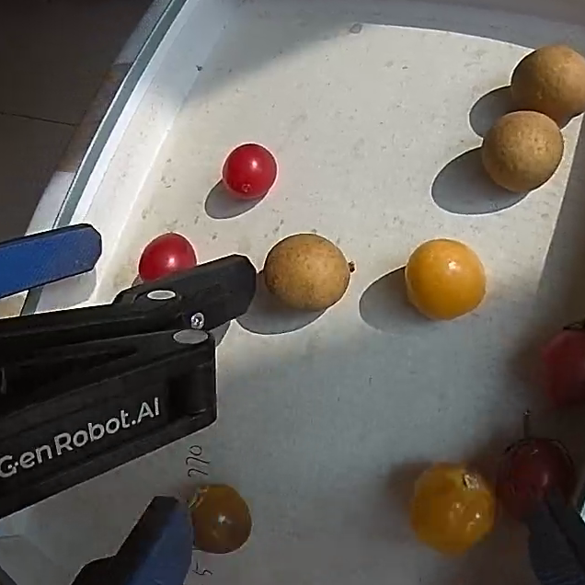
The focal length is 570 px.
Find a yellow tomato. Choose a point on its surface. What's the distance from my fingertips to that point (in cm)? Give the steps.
Where the fingertips would meet: at (362, 515), depth ~ 12.9 cm
Yellow tomato: at (452, 507), depth ~ 14.5 cm
Ahead = object depth - fingertip depth = 14.5 - 12.9 = 1.6 cm
Right of the fingertips ~ 2.4 cm
Down from the fingertips ~ 0.3 cm
Straight-line distance = sqrt(ahead**2 + right**2 + down**2) = sqrt(1.6**2 + 2.4**2 + 0.3**2) = 2.9 cm
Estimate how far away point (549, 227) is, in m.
0.168
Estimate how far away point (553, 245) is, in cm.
16.7
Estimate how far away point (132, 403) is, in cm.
9.9
